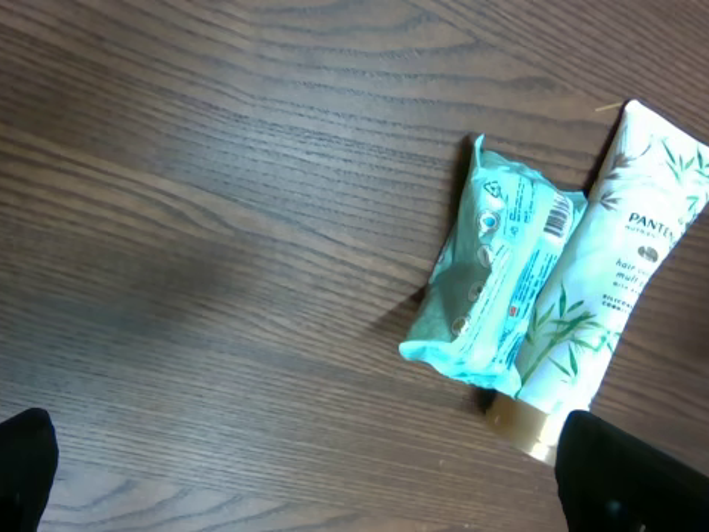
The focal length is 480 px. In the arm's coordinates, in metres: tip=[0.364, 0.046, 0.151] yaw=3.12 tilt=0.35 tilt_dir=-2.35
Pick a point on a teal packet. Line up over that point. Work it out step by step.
Teal packet: pixel (519, 216)
Going straight down, the gripper lands at: (222, 270)
Gap right in the picture: about 0.149 m
Gap up in the picture: about 0.029 m
Picture right, in the arm's axes = (cos(yaw), sin(yaw)) = (cos(3.12), sin(3.12)) = (-1.000, 0.022)
Picture up, in the arm's axes = (-sin(yaw), cos(yaw)) = (-0.022, -1.000)
Move = gap right * picture right + gap up * picture up = 0.149 * (-1.000, 0.022) + 0.029 * (-0.022, -1.000) = (-0.150, -0.026) m
Goal = tip + move = (0.364, 0.046) + (-0.150, -0.026) = (0.214, 0.020) m
Length of the move = sqrt((-0.150)^2 + (-0.026)^2) = 0.152 m
Lined up before the move (within 0.02 m)? 0.152 >= 0.02, so no
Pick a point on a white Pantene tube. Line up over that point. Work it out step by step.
White Pantene tube: pixel (662, 175)
Going straight down, the gripper lands at: (222, 270)
Gap right in the picture: about 0.252 m
Gap up in the picture: about 0.051 m
Picture right, in the arm's axes = (cos(yaw), sin(yaw)) = (cos(3.12), sin(3.12)) = (-1.000, 0.022)
Picture up, in the arm's axes = (-sin(yaw), cos(yaw)) = (-0.022, -1.000)
Move = gap right * picture right + gap up * picture up = 0.252 * (-1.000, 0.022) + 0.051 * (-0.022, -1.000) = (-0.253, -0.045) m
Goal = tip + move = (0.364, 0.046) + (-0.253, -0.045) = (0.111, 0.001) m
Length of the move = sqrt((-0.253)^2 + (-0.045)^2) = 0.257 m
Lined up before the move (within 0.02 m)? 0.257 >= 0.02, so no
